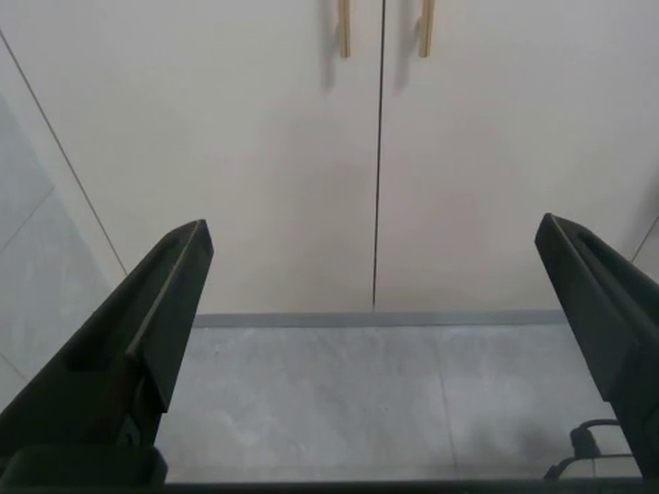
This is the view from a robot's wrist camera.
- Find the real distance, not the image one, between the point at (x=43, y=212) and the point at (x=562, y=88). Measure in cm.
- 64.7 cm
- How much farther from the camera is the point at (x=334, y=431) than the point at (x=562, y=88)? Measure in cm.
- 24.1 cm
- How far do you reckon the point at (x=334, y=431) is from the point at (x=279, y=65)? Measure in cm.
- 55.8 cm
- Where along the depth axis is the point at (x=279, y=65), counting from the camera? Measure in cm.
- 46.9 cm
- what is distance of the point at (x=225, y=421) to the camera
Measure in cm.
- 73.7 cm
